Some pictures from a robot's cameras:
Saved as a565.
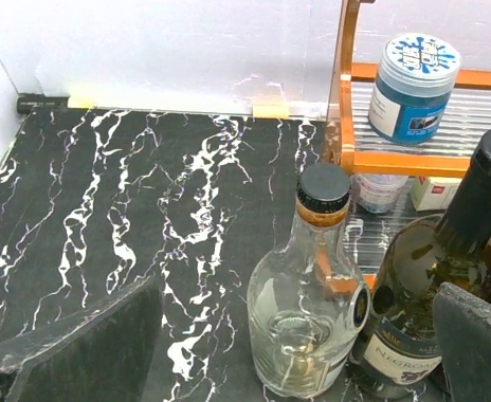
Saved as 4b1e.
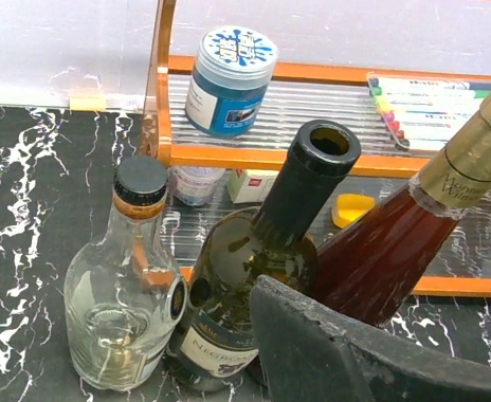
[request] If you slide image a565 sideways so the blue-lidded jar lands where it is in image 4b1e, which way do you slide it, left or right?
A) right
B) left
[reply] B
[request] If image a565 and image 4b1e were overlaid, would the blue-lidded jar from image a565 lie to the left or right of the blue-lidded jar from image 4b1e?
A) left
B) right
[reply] B
